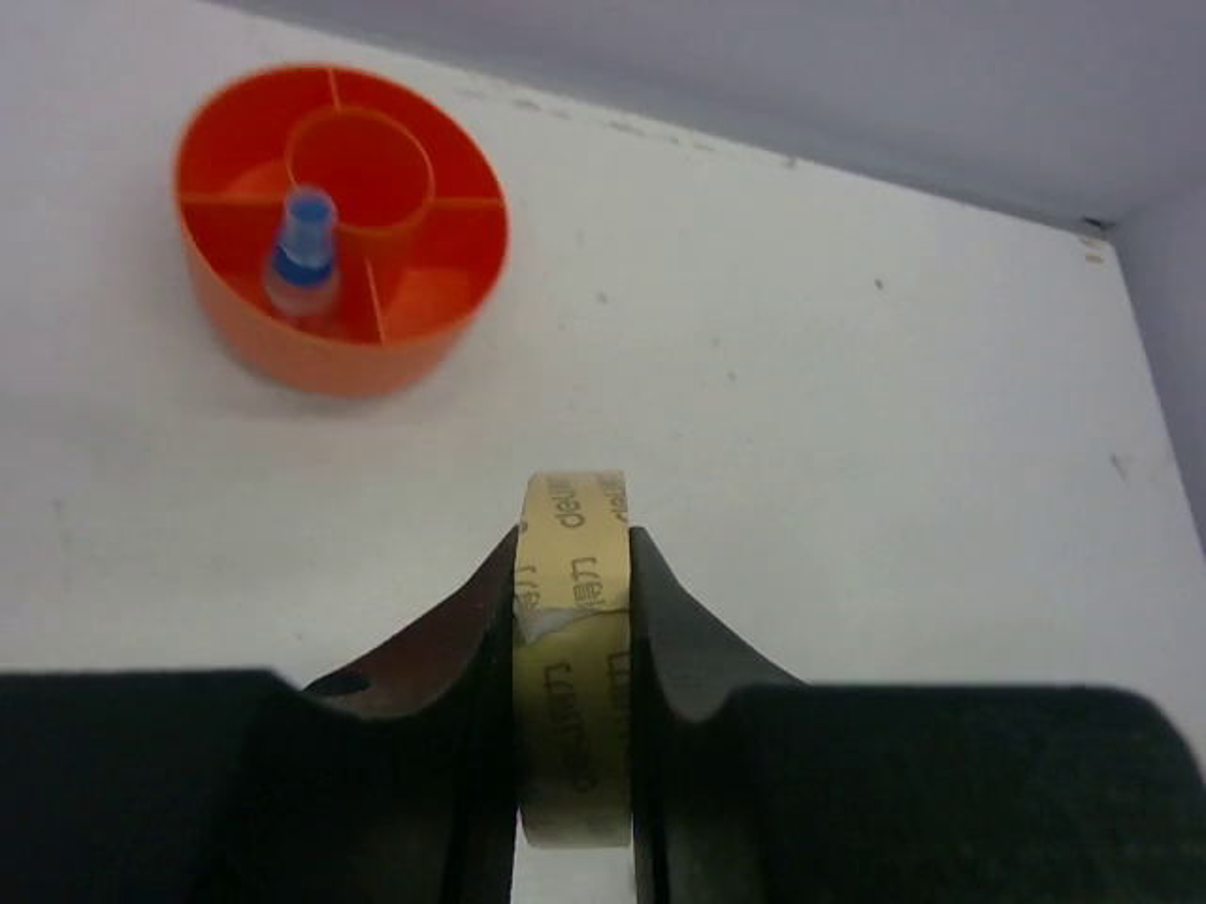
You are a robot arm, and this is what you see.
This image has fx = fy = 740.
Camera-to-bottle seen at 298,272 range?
28.1 cm
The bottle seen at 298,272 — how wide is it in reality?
2.5 cm
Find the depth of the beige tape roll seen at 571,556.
12.8 cm
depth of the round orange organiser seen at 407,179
34.0 cm
